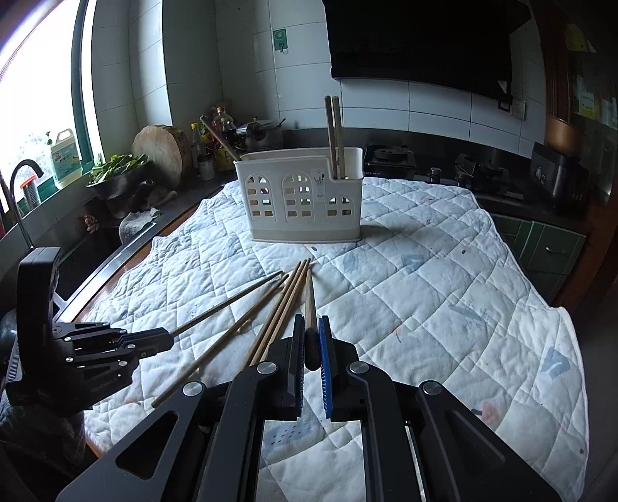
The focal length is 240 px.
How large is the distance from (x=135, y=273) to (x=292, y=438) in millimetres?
390

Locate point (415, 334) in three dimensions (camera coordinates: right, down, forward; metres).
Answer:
(0.116, 0.077, 0.231)

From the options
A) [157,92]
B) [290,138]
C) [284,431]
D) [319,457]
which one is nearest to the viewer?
[319,457]

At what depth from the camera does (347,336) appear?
0.240 meters

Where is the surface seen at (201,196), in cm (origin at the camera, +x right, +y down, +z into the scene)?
(-35.1, -22.1, 71.3)

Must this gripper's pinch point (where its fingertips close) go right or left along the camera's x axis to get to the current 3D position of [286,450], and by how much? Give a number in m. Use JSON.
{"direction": "left", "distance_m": 0.019}

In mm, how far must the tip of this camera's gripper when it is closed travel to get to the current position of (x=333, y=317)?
138

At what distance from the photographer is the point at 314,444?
0.501 feet

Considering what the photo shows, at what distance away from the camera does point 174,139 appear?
0.645m

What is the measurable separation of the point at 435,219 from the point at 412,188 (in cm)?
17.0

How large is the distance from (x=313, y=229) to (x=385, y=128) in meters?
0.924

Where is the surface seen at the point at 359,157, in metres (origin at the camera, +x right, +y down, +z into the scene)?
(0.080, -0.163, 0.338)

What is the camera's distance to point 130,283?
338mm

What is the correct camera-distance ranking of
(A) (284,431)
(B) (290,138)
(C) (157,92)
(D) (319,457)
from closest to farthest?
1. (D) (319,457)
2. (A) (284,431)
3. (C) (157,92)
4. (B) (290,138)

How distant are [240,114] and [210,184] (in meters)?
0.592

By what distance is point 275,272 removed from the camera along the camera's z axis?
333mm

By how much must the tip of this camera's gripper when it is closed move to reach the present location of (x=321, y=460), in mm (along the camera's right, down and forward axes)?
(10, 119, 10)

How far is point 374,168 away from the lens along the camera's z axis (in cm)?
80.7

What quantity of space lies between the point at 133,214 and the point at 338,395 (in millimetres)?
861

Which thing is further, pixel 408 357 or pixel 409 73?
pixel 409 73

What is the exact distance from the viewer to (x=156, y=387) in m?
0.192

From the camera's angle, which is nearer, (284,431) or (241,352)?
(284,431)

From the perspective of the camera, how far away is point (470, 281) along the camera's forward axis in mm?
282

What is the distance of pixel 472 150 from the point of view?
2.851ft

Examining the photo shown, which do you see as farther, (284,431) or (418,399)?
(284,431)

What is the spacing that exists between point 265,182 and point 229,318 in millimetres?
199

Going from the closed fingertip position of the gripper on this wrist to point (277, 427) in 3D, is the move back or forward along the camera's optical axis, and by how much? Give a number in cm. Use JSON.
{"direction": "forward", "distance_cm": 3.6}
